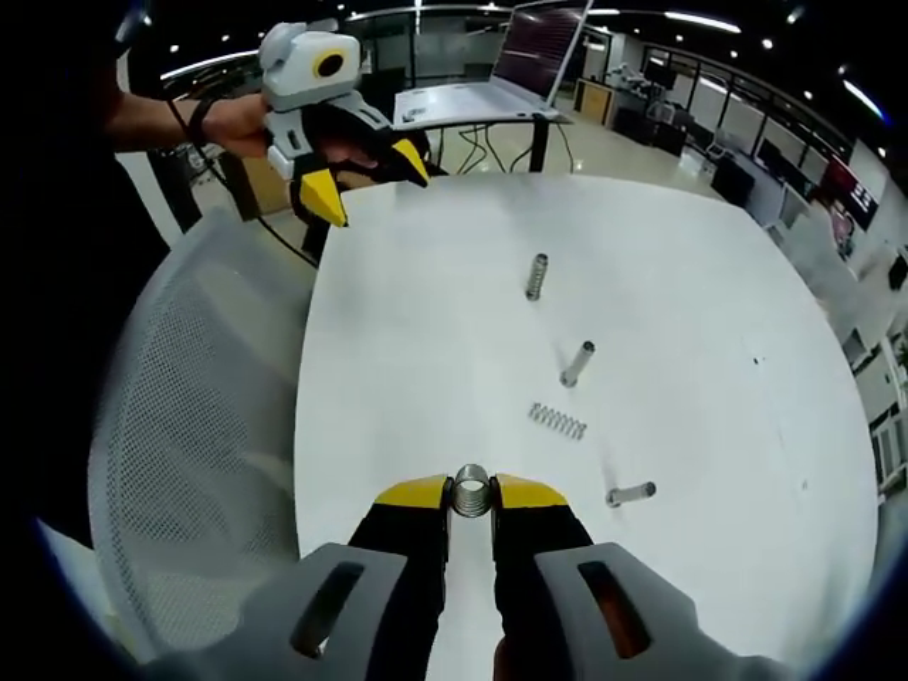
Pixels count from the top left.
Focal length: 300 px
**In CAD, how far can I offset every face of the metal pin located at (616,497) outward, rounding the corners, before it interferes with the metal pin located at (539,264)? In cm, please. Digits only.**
21.0

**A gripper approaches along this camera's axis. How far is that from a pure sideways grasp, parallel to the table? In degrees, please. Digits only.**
56

